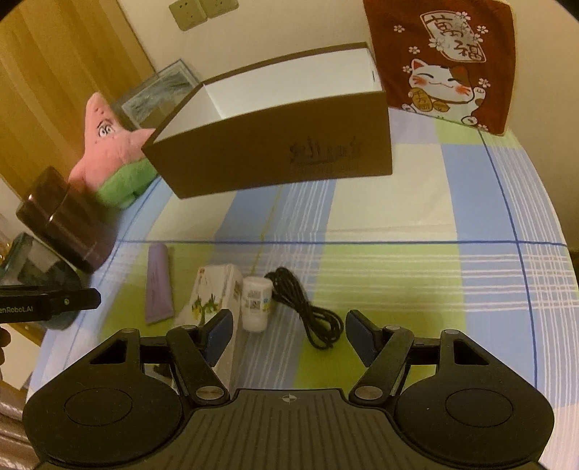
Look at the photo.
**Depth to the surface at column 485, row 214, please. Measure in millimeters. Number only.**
250

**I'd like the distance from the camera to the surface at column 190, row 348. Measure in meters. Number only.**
0.078

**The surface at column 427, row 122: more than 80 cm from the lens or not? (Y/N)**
N

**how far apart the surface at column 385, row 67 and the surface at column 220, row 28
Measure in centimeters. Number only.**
41.3

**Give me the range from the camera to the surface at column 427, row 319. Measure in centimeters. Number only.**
21.6

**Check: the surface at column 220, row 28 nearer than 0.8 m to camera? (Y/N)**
Y

